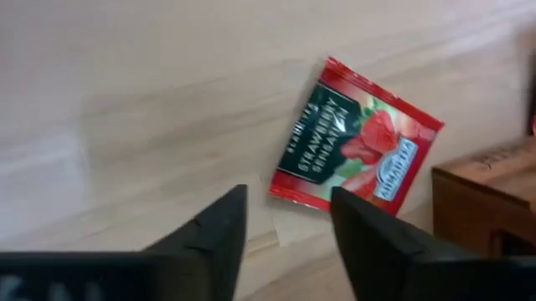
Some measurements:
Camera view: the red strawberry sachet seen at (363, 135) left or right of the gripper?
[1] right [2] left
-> 1
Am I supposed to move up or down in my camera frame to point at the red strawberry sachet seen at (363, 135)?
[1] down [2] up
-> 2
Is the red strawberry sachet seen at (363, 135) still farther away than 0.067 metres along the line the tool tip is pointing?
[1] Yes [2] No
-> 2
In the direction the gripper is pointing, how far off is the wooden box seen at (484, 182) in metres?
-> 0.021 metres
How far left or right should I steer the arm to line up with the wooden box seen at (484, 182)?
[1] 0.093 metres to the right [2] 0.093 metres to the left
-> 1
